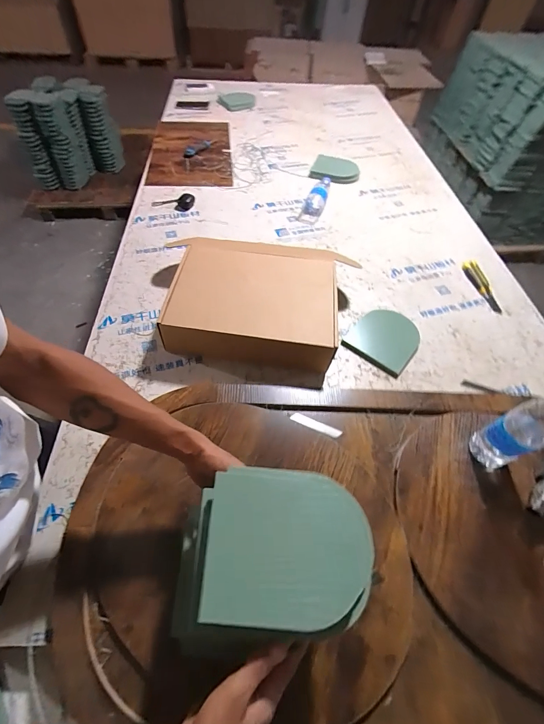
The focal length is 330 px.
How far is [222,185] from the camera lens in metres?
1.219

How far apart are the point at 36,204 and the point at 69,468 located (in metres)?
2.417

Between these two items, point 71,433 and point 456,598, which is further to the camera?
point 71,433

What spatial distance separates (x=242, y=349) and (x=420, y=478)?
0.426 m

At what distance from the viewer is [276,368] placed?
772 millimetres

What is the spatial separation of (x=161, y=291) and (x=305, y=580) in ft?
2.431

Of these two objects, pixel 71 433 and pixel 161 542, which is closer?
pixel 161 542

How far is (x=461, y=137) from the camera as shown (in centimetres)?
221.5

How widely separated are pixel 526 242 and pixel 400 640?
8.600ft

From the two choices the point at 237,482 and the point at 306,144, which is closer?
the point at 237,482

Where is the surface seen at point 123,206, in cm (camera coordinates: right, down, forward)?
(-107.2, -111.9, 224.0)

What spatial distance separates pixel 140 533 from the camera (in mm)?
525

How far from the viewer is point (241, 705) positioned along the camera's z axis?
31.5 centimetres

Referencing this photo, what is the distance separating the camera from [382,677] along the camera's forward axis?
476mm

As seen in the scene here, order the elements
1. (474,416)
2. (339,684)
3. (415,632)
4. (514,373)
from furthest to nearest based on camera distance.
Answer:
(514,373) > (474,416) > (415,632) > (339,684)

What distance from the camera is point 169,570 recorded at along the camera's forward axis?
49.1 cm

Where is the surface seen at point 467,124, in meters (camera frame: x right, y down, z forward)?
(1.191, -1.481, 2.143)

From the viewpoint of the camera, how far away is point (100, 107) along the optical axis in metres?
2.040

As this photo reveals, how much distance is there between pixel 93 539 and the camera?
1.696ft

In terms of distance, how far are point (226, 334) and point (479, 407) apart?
21.72 inches

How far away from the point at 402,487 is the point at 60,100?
8.373 ft

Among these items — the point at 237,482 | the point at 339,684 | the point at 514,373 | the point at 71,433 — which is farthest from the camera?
the point at 514,373

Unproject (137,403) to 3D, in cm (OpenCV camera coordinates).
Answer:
(-18.3, 5.5, 42.7)
